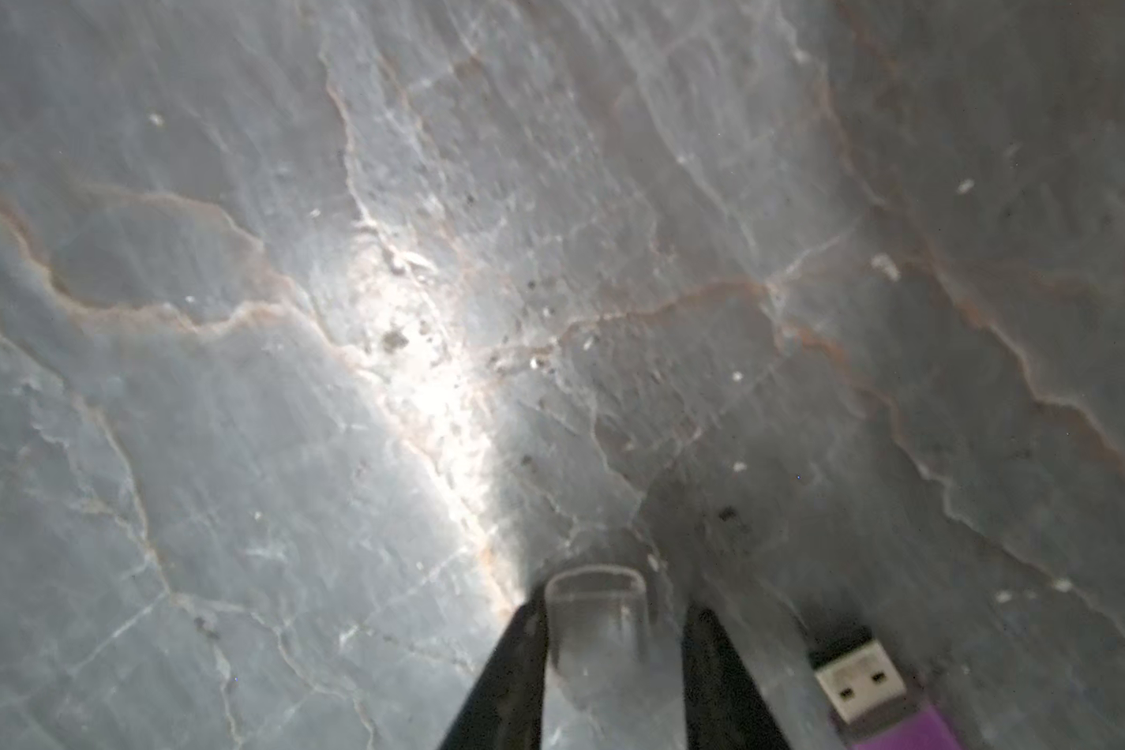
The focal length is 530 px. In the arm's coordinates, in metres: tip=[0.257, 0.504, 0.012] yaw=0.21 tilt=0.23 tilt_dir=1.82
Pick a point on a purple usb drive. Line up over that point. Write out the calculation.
Purple usb drive: pixel (908, 748)
Spot straight below the gripper: (625, 630)
Gap right in the picture: about 0.049 m
Gap up in the picture: about -0.016 m
Picture right, in the arm's axes = (cos(yaw), sin(yaw)) = (cos(0.21), sin(0.21)) = (0.978, 0.208)
Picture up, in the arm's axes = (-sin(yaw), cos(yaw)) = (-0.208, 0.978)
Move = gap right * picture right + gap up * picture up = 0.049 * (0.978, 0.208) + (-0.016) * (-0.208, 0.978) = (0.051, -0.005) m
Target = tip + move = (0.257, 0.504) + (0.051, -0.005) = (0.308, 0.499) m
Distance to move = sqrt(0.051^2 + (-0.005)^2) = 0.051 m
Already lined up (within 0.02 m)? 0.051 >= 0.02, so no
